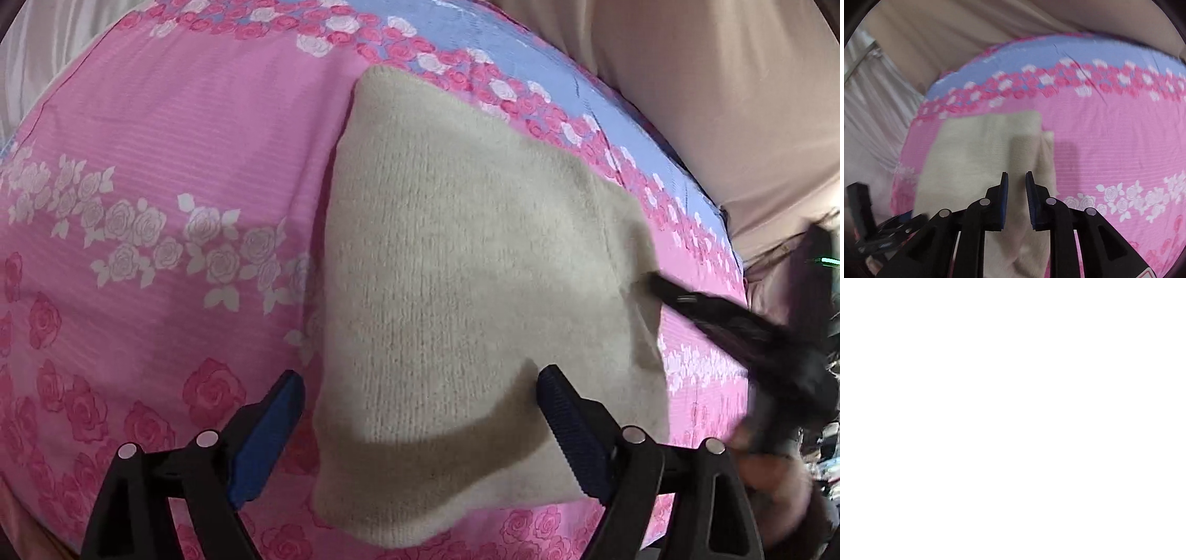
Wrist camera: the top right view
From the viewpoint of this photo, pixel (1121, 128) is 17.7 centimetres away.
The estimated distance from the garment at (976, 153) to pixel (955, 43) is 53.1 centimetres.
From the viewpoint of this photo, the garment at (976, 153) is 18.8 centimetres away.
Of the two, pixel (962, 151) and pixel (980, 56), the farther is pixel (980, 56).
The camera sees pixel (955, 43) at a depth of 39.9 centimetres.
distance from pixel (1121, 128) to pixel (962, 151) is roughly 27.7 centimetres
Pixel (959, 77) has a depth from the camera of 47.8 centimetres.
